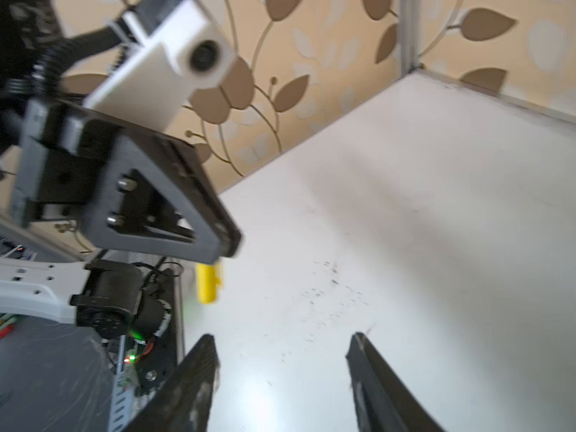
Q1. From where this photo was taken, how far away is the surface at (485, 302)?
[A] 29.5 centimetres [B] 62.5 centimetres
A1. A

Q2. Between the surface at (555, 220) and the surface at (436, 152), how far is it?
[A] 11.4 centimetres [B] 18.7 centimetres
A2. B

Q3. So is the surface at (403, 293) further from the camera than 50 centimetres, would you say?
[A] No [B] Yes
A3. A

